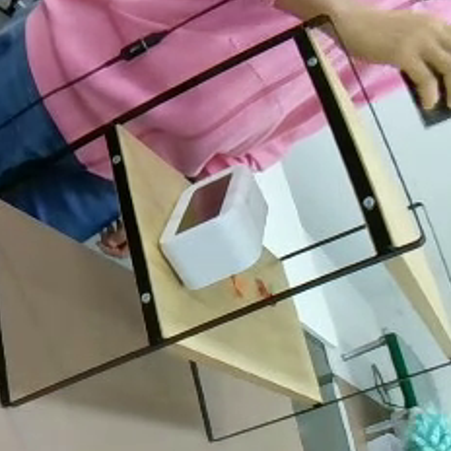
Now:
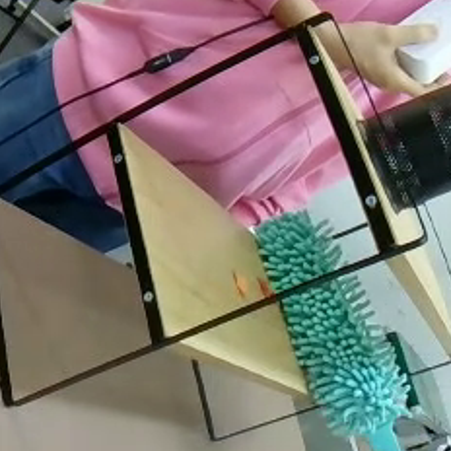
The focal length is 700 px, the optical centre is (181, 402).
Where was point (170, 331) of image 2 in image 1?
[168, 332]
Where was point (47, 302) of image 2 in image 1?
[45, 303]
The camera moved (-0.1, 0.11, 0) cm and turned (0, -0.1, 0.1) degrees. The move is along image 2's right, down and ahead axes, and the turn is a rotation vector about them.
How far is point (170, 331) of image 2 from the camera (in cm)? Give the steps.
In image 1: (168, 332)
Lens distortion: small
With the camera's turn undone = (168, 332) rotated by (0, 0.1, -0.1) degrees = (169, 332)
Shift in x = 169 - 170 = -1 px, too small to triangulate
Depth by eye: about 50.6 cm
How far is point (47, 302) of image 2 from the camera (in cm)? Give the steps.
In image 1: (45, 303)
Lens distortion: small
With the camera's turn undone = (45, 303) rotated by (0, 0.1, -0.1) degrees = (46, 303)
Shift in x = 46 - 47 = -1 px, too small to triangulate
Depth by eye: about 67.3 cm
